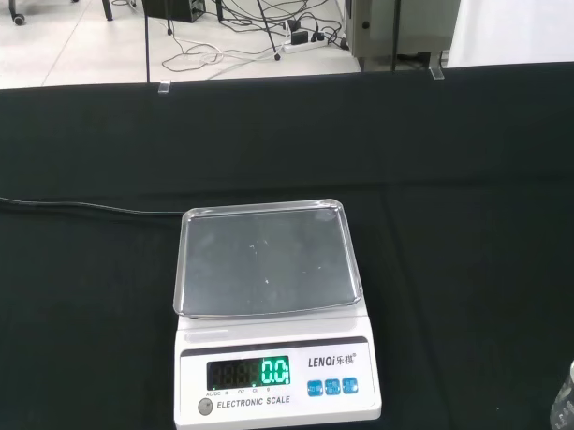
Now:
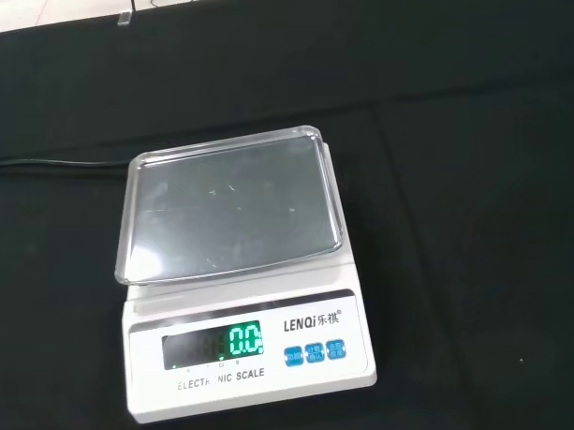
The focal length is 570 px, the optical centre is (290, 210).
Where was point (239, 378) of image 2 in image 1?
[268, 402]
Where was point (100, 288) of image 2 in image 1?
[145, 319]
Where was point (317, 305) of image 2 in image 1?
[337, 348]
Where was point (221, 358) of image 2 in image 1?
[253, 385]
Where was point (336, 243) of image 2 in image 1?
[355, 297]
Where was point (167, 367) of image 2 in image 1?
[209, 388]
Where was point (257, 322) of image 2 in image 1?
[286, 357]
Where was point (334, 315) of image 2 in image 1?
[350, 357]
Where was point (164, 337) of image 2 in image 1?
[208, 363]
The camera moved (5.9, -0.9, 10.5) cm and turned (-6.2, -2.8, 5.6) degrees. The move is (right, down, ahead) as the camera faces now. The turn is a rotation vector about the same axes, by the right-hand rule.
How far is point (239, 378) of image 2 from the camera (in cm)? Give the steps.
In image 1: (268, 402)
Lens distortion: small
Without the rotation = (268, 402) rotated by (6.2, 2.8, -5.6) degrees = (311, 335)
Disparity in x = 311 - 239 = 72 px
Pixels from centre = 311 - 290 = 21 px
Depth = (focal length * move right - pixels from centre * move ahead) / disparity = (570 * 5.9 - 21 * 10.5) / 72 = (3363 - 220.5) / 72 = 3142.5 / 72 = 43.6 cm
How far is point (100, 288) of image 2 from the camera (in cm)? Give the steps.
In image 1: (145, 319)
Lens distortion: small
Without the rotation = (145, 319) rotated by (6.2, 2.8, -5.6) degrees = (184, 267)
Disparity in x = 184 - 100 = 84 px
Pixels from centre = 184 - 290 = -106 px
Depth = (focal length * move right - pixels from centre * move ahead) / disparity = (570 * 5.9 - (-106) * 10.5) / 84 = (3363 - (-1113)) / 84 = 4476 / 84 = 53.3 cm
